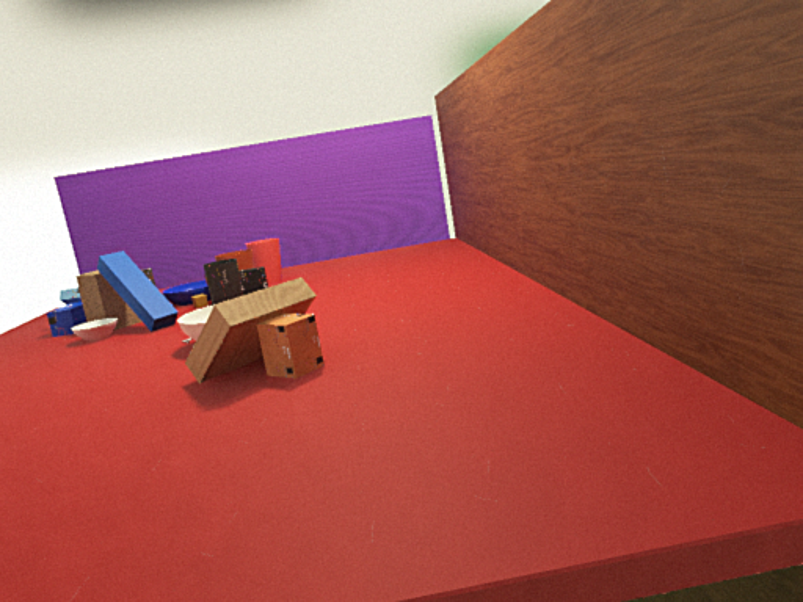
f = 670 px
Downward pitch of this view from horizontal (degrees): 11
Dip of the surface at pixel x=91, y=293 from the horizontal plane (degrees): 89
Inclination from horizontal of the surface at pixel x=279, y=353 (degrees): 90
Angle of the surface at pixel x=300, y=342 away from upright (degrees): 0
